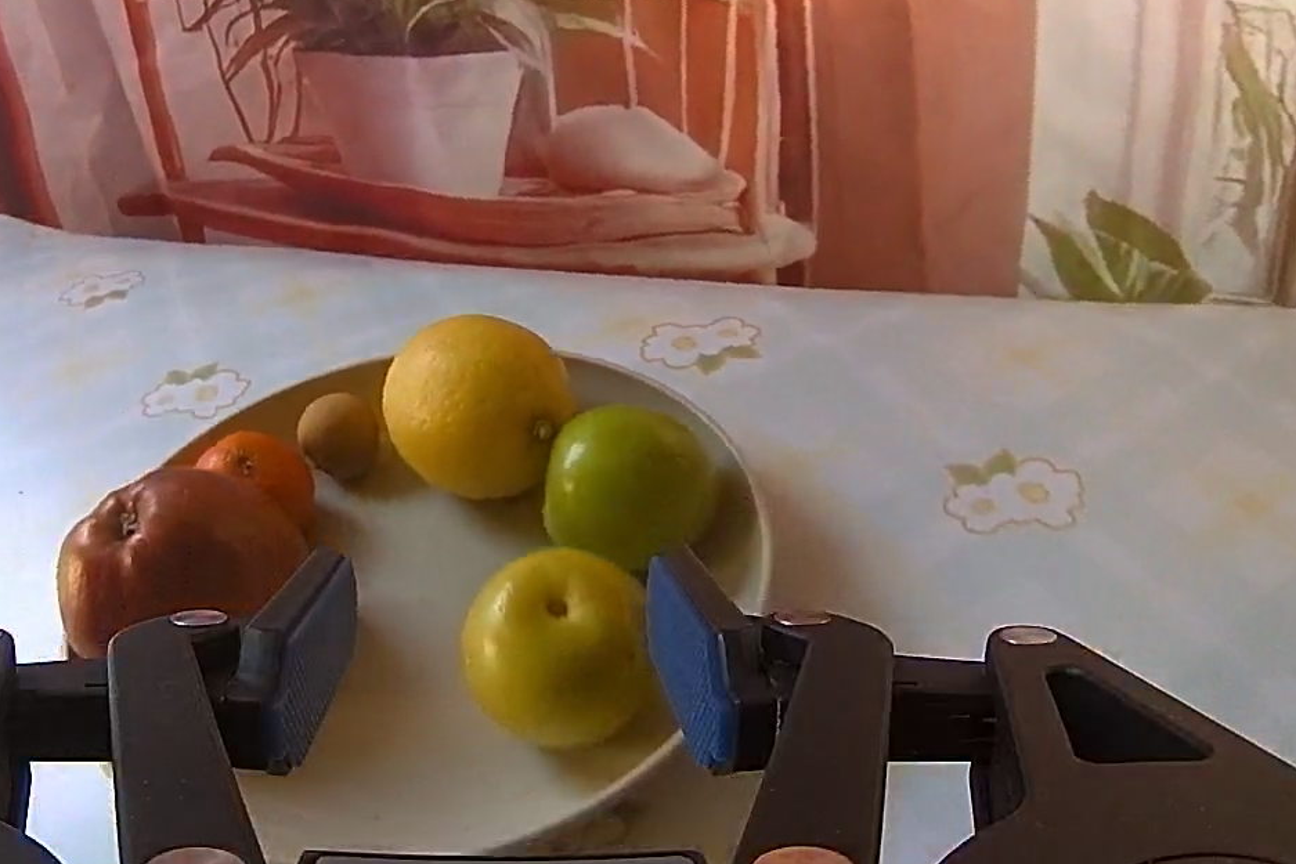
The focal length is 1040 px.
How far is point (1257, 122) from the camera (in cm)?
38.5
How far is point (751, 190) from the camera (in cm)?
50.9
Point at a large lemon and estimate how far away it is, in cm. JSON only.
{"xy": [476, 401], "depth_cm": 29.0}
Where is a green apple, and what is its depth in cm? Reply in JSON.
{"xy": [630, 495], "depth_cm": 26.3}
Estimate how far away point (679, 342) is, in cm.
38.7
